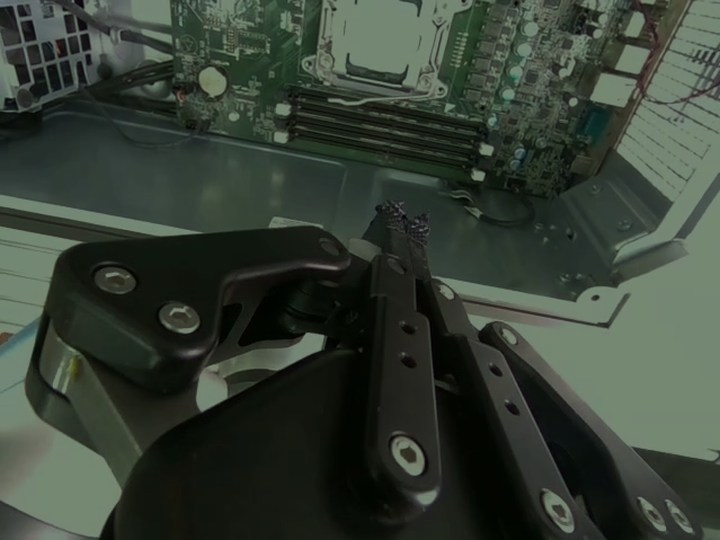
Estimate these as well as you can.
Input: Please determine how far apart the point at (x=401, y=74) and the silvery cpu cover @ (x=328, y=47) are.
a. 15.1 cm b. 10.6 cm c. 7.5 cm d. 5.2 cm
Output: d
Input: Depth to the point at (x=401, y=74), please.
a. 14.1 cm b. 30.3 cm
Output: b
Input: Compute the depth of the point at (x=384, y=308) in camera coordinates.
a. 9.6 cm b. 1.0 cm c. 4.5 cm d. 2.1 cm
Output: a
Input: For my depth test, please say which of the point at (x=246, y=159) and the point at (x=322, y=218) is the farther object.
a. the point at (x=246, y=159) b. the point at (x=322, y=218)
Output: a
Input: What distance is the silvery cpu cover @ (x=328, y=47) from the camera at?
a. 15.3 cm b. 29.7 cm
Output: b
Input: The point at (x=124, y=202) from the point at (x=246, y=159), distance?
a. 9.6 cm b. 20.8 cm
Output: a
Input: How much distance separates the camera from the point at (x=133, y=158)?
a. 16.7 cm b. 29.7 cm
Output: b
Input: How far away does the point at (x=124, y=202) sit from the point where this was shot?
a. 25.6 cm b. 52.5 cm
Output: a
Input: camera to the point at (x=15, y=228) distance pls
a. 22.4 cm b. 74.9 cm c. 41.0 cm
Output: a
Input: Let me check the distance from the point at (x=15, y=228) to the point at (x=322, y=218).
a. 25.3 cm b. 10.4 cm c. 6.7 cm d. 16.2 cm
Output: d
